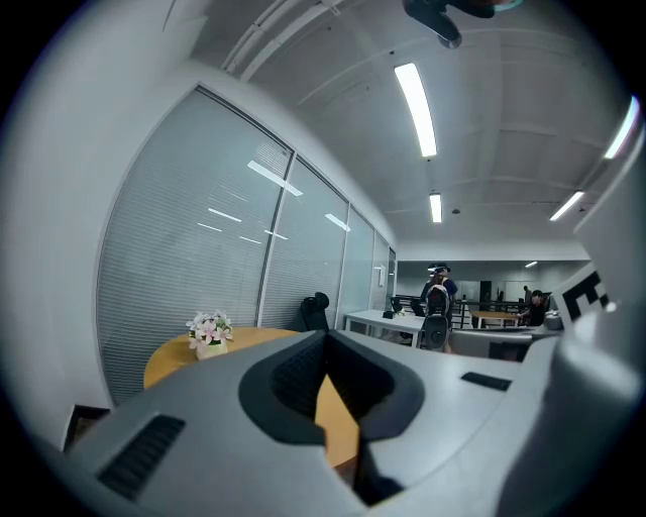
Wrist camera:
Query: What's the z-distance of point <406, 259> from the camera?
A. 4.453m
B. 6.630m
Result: A
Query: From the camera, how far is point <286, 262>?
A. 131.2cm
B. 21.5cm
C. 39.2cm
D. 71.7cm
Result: A
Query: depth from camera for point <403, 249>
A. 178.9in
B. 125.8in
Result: A
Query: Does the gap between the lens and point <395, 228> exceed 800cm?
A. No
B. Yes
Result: A
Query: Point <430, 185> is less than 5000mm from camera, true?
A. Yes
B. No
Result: A
